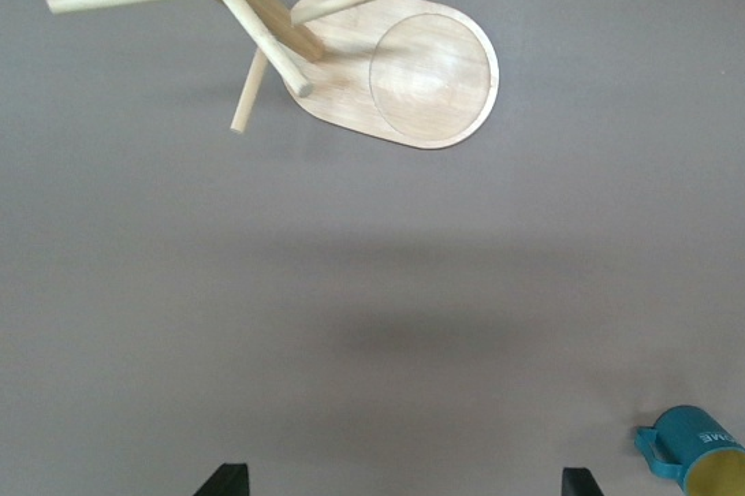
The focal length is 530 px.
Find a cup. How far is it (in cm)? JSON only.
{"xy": [688, 448], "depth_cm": 55.3}
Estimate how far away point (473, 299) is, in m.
0.58
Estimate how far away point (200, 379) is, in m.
0.60
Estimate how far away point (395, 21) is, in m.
0.50
